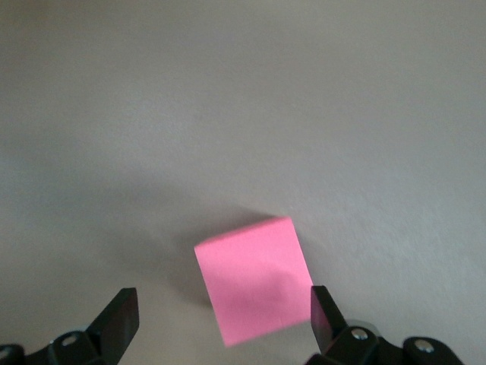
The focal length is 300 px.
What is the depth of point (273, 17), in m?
0.245
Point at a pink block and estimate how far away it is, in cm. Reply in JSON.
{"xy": [254, 268], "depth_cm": 17.1}
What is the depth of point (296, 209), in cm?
23.3
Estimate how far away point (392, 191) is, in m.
0.234
